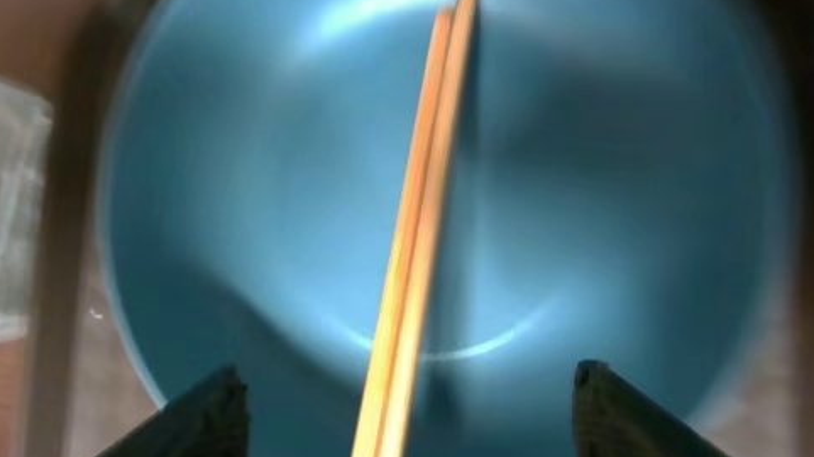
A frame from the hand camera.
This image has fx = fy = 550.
Does shifting the gripper rightward move it away from the light blue bowl @ (x=618, y=229)?

nope

In image coordinates, must the light blue bowl @ (x=618, y=229) move up or down to reach the slim wooden chopstick @ (x=378, y=379)?

down

right or left: where does the slim wooden chopstick @ (x=378, y=379) have to go to get to the light blue bowl @ (x=618, y=229)?

right

